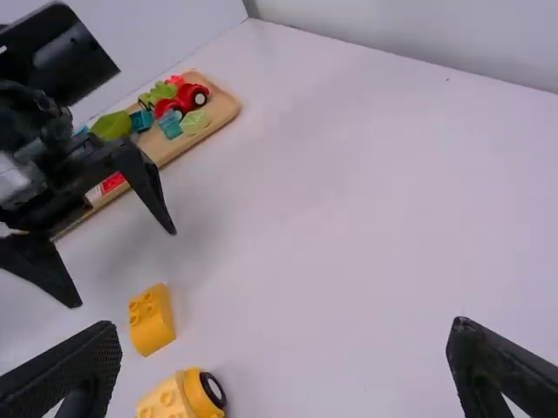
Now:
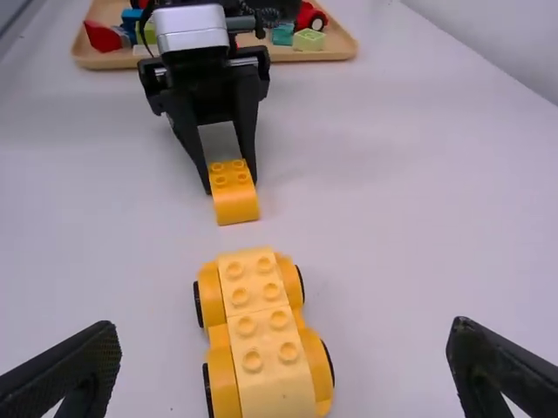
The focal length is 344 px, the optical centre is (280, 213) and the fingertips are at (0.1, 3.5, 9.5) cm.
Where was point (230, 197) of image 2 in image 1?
[144, 331]
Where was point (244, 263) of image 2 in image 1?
[151, 405]
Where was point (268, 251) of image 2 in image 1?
[170, 382]
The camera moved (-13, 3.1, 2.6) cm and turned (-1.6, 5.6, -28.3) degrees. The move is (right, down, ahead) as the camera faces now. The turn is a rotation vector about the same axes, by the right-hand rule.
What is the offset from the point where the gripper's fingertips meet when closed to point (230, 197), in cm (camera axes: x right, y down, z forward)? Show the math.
Match in image 1: (144, 331)
Lens distortion: small
Without the rotation = (144, 331) rotated by (1.6, -5.6, 28.3) degrees = (66, 236)
Parallax in x = 66 - 230 = -164 px
Pixels from centre = 66 - 280 = -214 px
Depth = (focal length * move right - pixels from centre * move ahead) / parallax = (344 * (-13) - (-214) * 2.6) / (-164) = (-4472 - (-556.4)) / (-164) = -3915.6 / (-164) = 23.9 cm
Right of the camera = (x - centre x) * depth / focal length = (230 - 280) * 23.9 / 344 = -3.5 cm
Down from the camera = (y - centre y) * depth / focal length = (197 - 213) * 23.9 / 344 = -1.1 cm
From the fingertips = (right, down, depth) - fingertips = (-3.5, -1.1, 23.9) - (0.1, 3.5, 9.5) = (-3.6, -4.6, 14.4) cm
Between the fingers? no
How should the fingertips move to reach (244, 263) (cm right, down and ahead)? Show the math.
Match in image 1: (151, 405)
Lens distortion: small
Without the rotation = (151, 405) rotated by (1.6, -5.6, 28.3) degrees = (36, 308)
Parallax in x = 36 - 244 = -208 px
Pixels from centre = 36 - 280 = -244 px
Depth = (focal length * move right - pixels from centre * move ahead) / parallax = (344 * (-13) - (-244) * 2.6) / (-208) = (-4472 - (-634.4)) / (-208) = -3837.6 / (-208) = 18.4 cm
Right of the camera = (x - centre x) * depth / focal length = (244 - 280) * 18.4 / 344 = -1.9 cm
Down from the camera = (y - centre y) * depth / focal length = (263 - 213) * 18.4 / 344 = 2.7 cm
From the fingertips = (right, down, depth) - fingertips = (-1.9, 2.7, 18.4) - (0.1, 3.5, 9.5) = (-2.0, -0.8, 8.9) cm
Between the fingers? no
